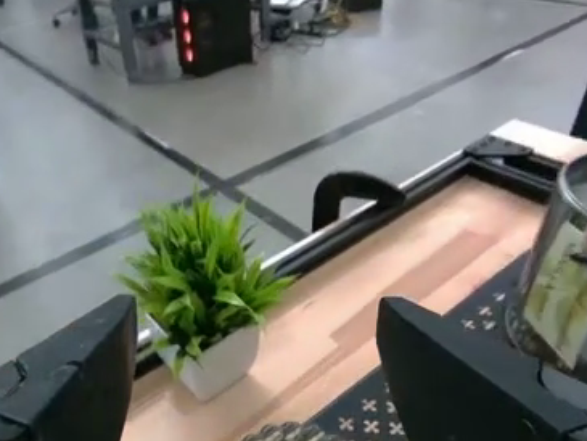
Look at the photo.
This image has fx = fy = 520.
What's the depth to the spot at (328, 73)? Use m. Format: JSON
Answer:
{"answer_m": 3.556}
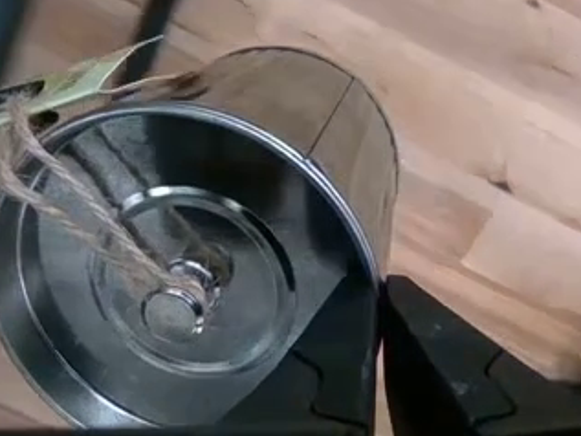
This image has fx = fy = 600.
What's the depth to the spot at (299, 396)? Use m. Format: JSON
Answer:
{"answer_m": 0.064}
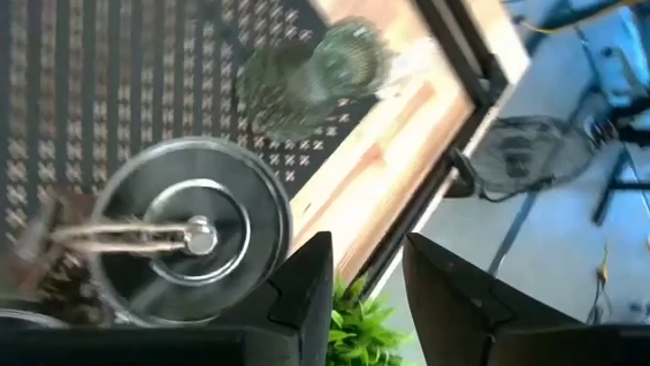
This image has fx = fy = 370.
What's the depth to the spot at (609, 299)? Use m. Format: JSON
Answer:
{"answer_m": 2.646}
